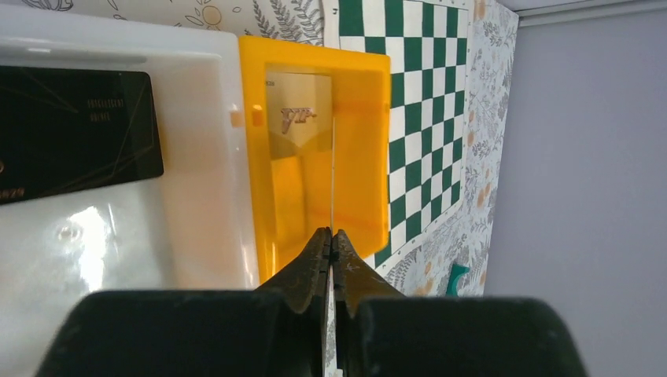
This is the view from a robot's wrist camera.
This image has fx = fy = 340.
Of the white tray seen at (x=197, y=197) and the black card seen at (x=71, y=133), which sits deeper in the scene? The white tray.
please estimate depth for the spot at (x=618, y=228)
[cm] 65.8 cm.
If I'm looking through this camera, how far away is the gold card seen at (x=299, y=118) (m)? 0.227 m.
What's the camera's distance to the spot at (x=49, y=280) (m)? 0.165 m.
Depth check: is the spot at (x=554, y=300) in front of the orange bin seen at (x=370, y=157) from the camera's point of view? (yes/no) No.
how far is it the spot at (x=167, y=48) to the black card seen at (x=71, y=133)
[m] 0.067 m.
